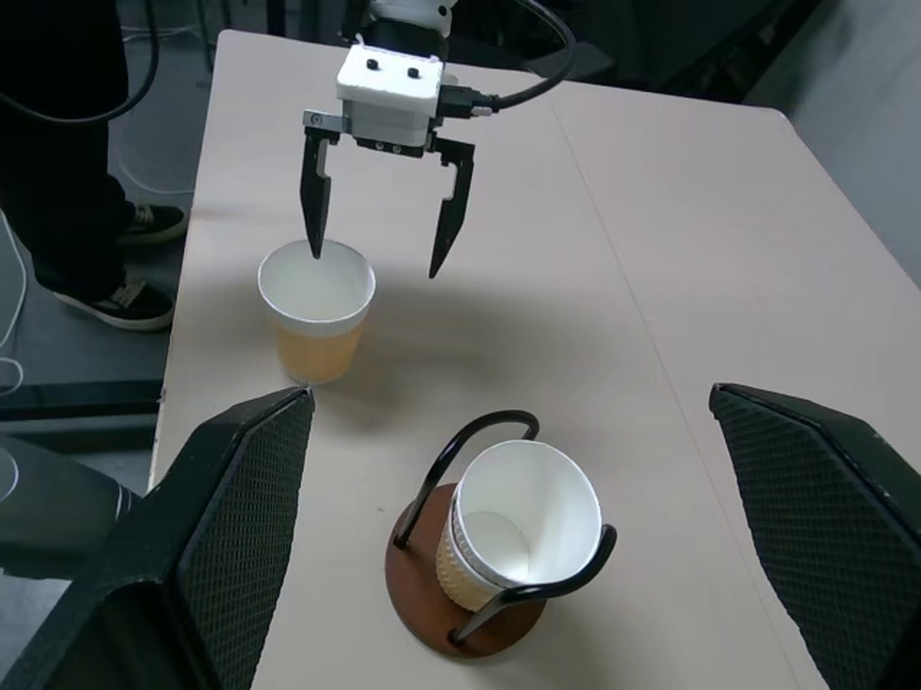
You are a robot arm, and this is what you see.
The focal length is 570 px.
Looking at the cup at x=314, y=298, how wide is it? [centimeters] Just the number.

6.6

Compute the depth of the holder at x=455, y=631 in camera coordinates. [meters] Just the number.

0.312

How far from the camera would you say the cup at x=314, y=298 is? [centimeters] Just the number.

38.7

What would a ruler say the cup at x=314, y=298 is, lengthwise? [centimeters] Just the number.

9.7

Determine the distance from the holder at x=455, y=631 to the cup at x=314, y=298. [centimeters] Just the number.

22.6

